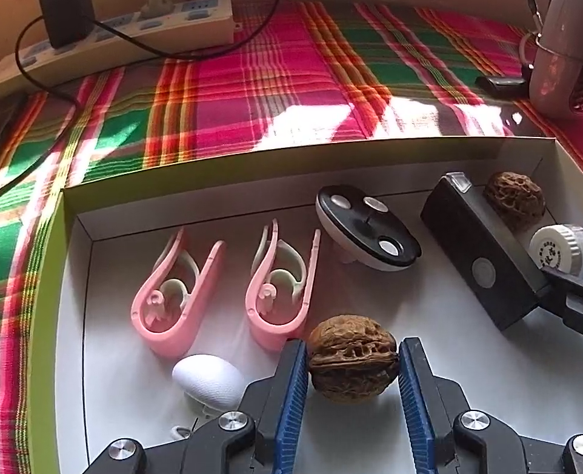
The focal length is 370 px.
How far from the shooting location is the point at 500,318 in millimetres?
130

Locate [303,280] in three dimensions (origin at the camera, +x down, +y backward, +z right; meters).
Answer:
(0.015, -0.130, 0.004)

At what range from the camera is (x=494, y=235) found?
0.417ft

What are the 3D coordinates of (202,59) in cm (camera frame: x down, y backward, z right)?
(-13.9, -26.6, -7.4)

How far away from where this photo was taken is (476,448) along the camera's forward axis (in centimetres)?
6.4

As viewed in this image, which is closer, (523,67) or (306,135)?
(306,135)

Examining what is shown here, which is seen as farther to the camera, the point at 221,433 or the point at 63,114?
the point at 63,114

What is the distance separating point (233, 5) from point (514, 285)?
38.5cm

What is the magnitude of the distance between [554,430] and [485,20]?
0.48m

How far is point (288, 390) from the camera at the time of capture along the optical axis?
0.09 meters

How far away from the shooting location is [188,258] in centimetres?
13.7

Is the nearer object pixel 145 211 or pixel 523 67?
pixel 145 211

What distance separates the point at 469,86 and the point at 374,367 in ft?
0.82

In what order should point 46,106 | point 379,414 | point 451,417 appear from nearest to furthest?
point 451,417 → point 379,414 → point 46,106

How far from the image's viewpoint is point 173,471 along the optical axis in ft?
0.22

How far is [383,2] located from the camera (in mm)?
376

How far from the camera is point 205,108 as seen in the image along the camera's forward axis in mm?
218

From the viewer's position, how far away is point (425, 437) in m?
0.07

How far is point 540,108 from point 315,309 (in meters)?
0.24

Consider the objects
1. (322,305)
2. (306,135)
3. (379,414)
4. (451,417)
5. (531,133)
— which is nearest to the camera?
(451,417)

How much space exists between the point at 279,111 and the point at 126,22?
0.657 ft

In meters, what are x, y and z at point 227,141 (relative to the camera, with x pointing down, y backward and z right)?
(-0.052, -0.198, -0.036)

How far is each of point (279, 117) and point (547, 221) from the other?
6.39 inches
